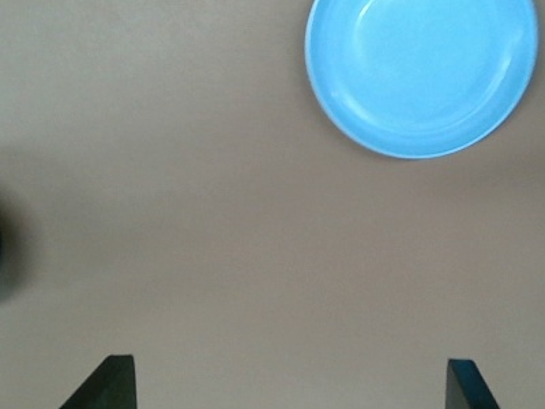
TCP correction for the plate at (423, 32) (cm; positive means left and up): (-10, +15)
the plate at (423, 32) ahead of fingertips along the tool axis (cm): 33
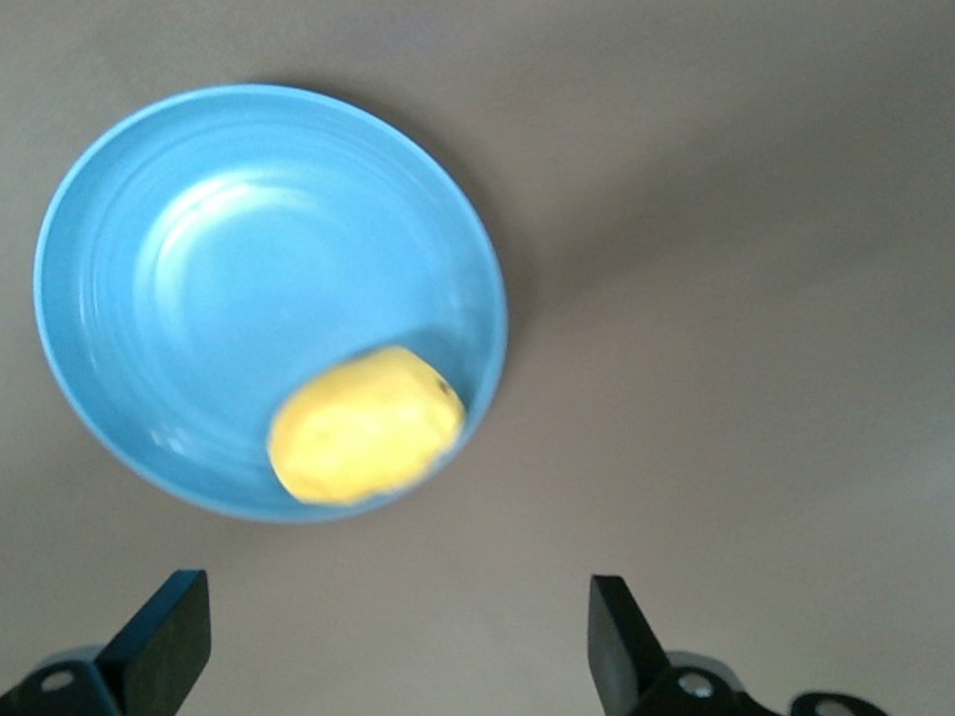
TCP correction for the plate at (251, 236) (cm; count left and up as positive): (+7, +10)
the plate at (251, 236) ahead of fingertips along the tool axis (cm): 14
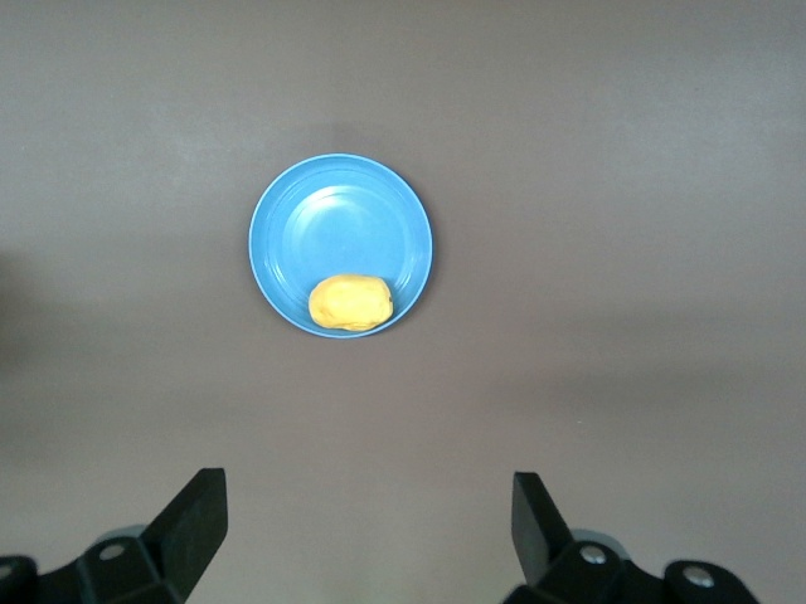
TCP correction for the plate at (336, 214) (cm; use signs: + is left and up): (+6, +11)
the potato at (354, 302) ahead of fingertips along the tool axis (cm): 36
